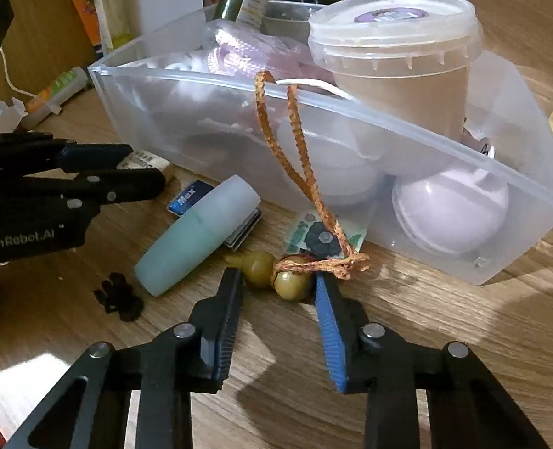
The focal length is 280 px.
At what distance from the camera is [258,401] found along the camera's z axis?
100 mm

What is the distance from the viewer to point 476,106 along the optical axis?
0.18 metres

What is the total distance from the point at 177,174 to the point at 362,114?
5.15 inches

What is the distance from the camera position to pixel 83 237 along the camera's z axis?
96mm

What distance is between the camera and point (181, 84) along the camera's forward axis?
10.9cm

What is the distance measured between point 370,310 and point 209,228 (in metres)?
0.08

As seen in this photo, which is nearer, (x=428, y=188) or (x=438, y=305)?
(x=428, y=188)

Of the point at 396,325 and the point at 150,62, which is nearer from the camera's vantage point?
the point at 396,325

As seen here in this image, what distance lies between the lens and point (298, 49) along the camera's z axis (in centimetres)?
14.3

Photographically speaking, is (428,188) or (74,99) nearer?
(428,188)

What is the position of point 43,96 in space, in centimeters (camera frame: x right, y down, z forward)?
(-29.3, -15.5, 23.7)

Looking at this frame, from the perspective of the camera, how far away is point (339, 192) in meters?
0.12

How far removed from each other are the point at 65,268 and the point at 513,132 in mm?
313

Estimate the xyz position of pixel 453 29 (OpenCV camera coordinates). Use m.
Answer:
(0.057, -0.061, 0.061)

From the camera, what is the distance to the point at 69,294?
0.13 meters

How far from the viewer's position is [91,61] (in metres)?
0.32

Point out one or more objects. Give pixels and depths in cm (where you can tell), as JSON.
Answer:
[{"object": "teal tube", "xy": [198, 236], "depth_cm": 12.7}, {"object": "lidded cup", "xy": [395, 53], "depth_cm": 6.8}, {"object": "small gourd charm", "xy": [280, 276], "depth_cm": 11.9}, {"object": "clear plastic bin", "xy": [524, 195]}, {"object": "black clip", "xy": [119, 296], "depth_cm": 11.6}, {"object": "orange cord", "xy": [299, 140]}]

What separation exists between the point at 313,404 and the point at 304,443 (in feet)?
0.06
